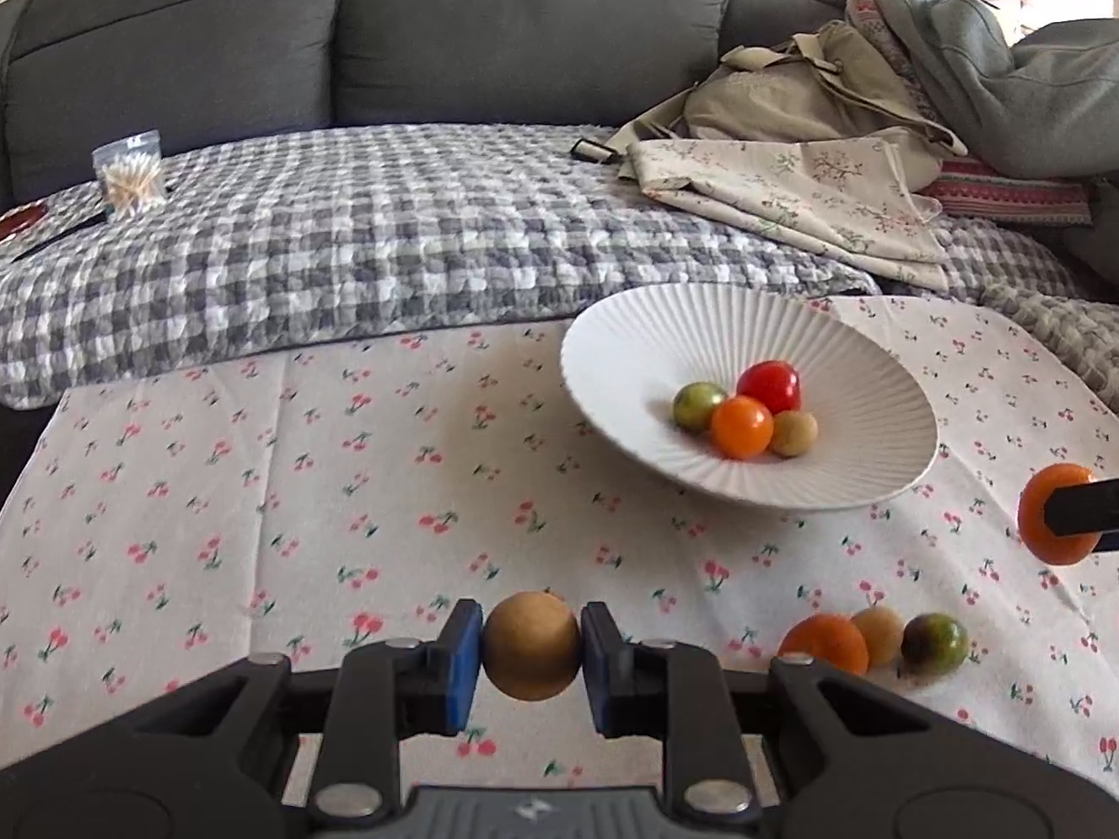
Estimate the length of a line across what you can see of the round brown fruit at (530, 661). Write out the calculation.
Actual size ≈ 2.5 cm
Edge pixels: (530, 591), (530, 701)
Size in pixels = 701 - 591 = 110 px
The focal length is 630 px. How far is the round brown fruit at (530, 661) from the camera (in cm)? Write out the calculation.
Depth = focal length * actual size / size in pixels = 630 * 2.5 / 110 = 14.3 cm
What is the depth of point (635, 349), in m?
0.361
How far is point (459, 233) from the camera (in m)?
0.424
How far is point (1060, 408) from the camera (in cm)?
35.2
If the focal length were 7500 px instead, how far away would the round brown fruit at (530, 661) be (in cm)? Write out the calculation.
Depth = focal length * actual size / size in pixels = 7500 * 2.5 / 110 = 170.5 cm
